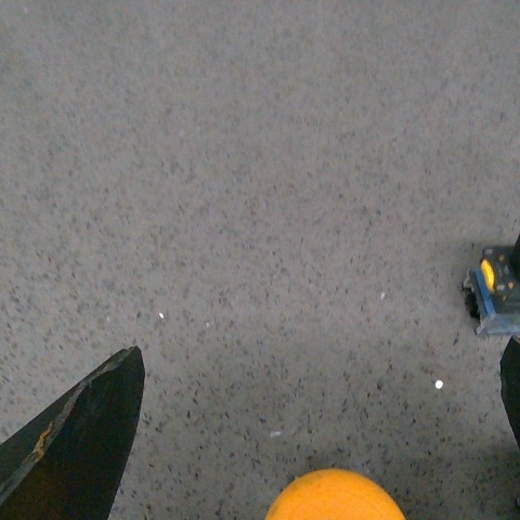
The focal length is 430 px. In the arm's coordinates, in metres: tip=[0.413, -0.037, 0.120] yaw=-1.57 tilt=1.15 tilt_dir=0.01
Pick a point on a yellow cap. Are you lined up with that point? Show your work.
Yellow cap: at (326, 493)
Where the gripper would land if lowered straight down: (293, 453)
Offset right in the image ≈ 0.004 m
Offset up in the image ≈ -0.026 m
Image right, in the arm's axes = (cos(yaw), sin(yaw)) = (cos(-1.57), sin(-1.57)) = (0.001, -1.000)
Image up, in the arm's axes = (-sin(yaw), cos(yaw)) = (1.000, 0.001)
Move = offset right * image right + offset up * image up = 0.004 * (0.001, -1.000) + (-0.026) * (1.000, 0.001) = (-0.026, -0.004) m
New position = tip + move = (0.413, -0.037) + (-0.026, -0.004) = (0.387, -0.041) m
Distance to move = sqrt((-0.026)^2 + (-0.004)^2) = 0.026 m
Lined up (within 0.02 m)? 0.026 >= 0.02, so no
